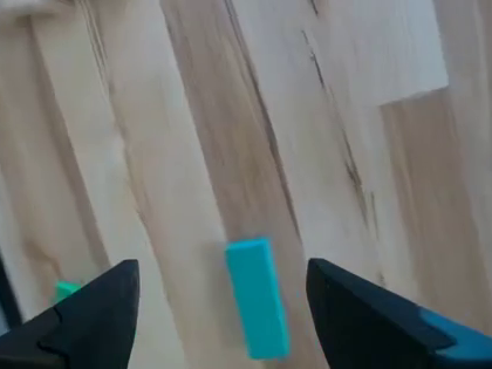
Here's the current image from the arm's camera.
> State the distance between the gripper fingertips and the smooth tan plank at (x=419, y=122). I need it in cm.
~15.2 cm.
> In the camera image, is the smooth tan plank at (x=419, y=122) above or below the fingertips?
Above.
